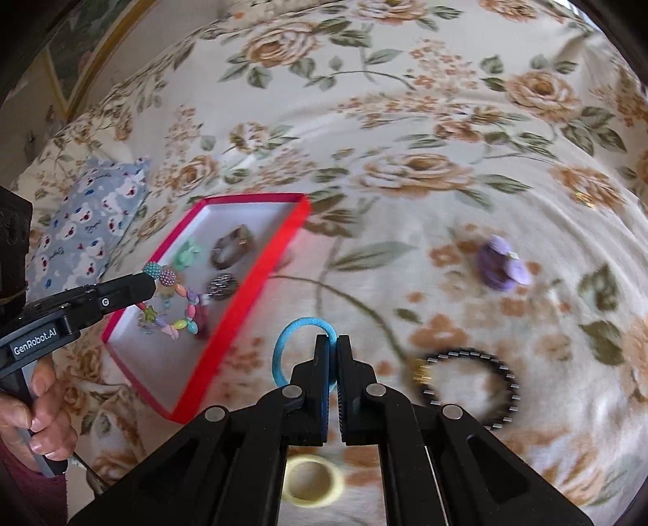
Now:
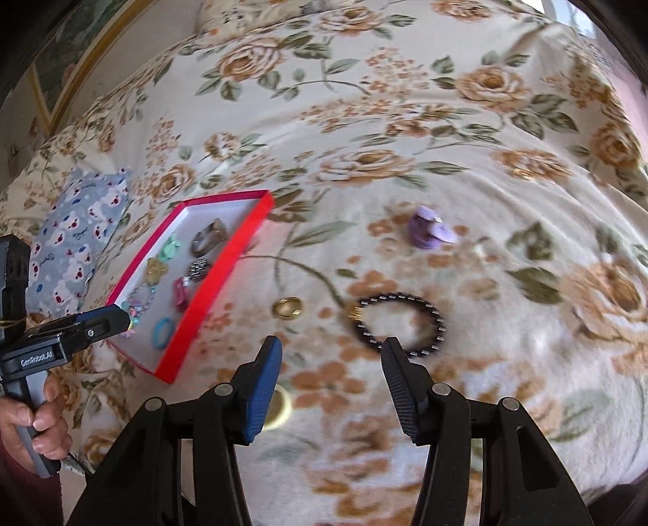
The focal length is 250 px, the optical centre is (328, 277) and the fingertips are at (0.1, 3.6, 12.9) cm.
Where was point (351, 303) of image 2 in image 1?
[415, 358]
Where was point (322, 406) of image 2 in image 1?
[379, 485]
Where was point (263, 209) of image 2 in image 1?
[299, 215]
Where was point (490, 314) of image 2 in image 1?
[562, 379]
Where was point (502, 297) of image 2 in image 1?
[574, 358]
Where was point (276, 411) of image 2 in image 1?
[325, 488]
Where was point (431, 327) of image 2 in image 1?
[504, 394]
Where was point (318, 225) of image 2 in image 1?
[367, 244]
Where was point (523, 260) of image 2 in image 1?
[593, 310]
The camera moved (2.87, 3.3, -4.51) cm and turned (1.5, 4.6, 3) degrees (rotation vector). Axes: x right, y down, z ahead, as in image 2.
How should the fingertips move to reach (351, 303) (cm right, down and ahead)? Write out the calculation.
Match in image 1: (415, 358)
Lens distortion: too large to triangulate
Depth by eye ≈ 19.7 cm
Right of the camera = (x - centre x) × depth / focal length = (351 - 328) × 19.7 / 250 = 1.8 cm
Down from the camera = (y - centre y) × depth / focal length = (303 - 277) × 19.7 / 250 = 2.0 cm
From the fingertips = (right, down, depth) - fingertips = (1.8, 2.0, 19.7) - (0.1, 3.6, 12.9) = (1.7, -1.6, 6.8) cm
Between the fingers? no
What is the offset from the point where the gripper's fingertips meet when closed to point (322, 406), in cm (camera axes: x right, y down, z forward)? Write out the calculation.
Match in image 1: (379, 485)
Lens distortion: too large to triangulate
Depth by eye ≈ 14.2 cm
Right of the camera ≈ -0.3 cm
Down from the camera ≈ 8.1 cm
From the fingertips = (right, down, depth) - fingertips = (-0.3, 8.1, 14.2) - (0.1, 3.6, 12.9) = (-0.4, 4.5, 1.3) cm
Between the fingers? no
